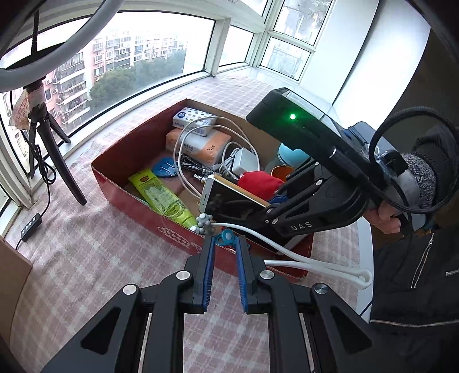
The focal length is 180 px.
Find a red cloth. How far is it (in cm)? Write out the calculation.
Location: (258, 183)
Edge pixels: (242, 174), (274, 191)
Apparent size = √((274 − 242)² + (191 − 174)²) = 36 px
Physical size ≈ 4.6 cm
Distance from the camera = focal length × physical size / apparent size = 180 × 4.6 / 36 = 23.0 cm
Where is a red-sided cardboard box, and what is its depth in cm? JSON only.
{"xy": [132, 153], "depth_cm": 25.9}
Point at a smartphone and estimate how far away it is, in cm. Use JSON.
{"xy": [230, 203], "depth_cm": 21.2}
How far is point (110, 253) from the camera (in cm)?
20.6
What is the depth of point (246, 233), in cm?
22.7
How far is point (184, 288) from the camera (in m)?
0.07
